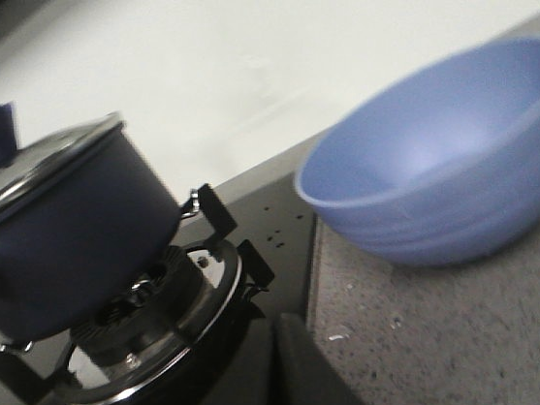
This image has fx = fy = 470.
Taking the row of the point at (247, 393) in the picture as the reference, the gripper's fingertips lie above it.
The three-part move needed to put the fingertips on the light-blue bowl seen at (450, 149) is 11.5 cm to the right, 0.6 cm up and 20.9 cm forward.
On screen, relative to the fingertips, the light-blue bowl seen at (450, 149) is higher.
